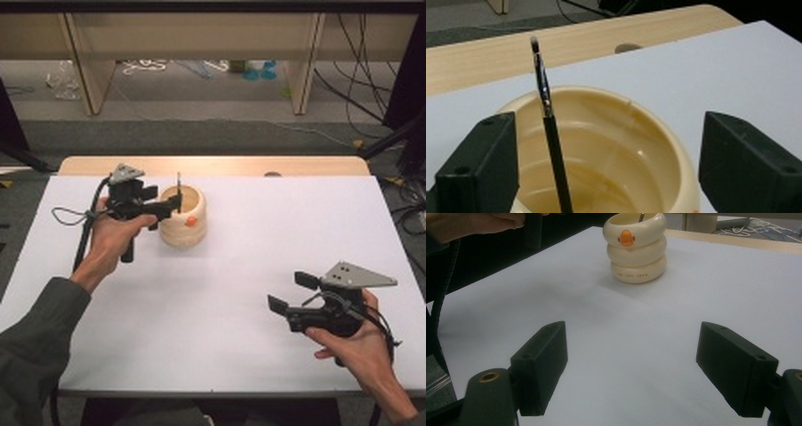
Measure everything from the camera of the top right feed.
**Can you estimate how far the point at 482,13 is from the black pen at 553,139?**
1631 millimetres

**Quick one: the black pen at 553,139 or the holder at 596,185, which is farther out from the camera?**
the holder

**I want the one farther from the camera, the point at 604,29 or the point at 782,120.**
the point at 604,29

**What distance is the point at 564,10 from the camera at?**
1795 millimetres

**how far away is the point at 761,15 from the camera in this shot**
1017 millimetres

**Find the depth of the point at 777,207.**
74 millimetres

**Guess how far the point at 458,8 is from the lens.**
1578 millimetres

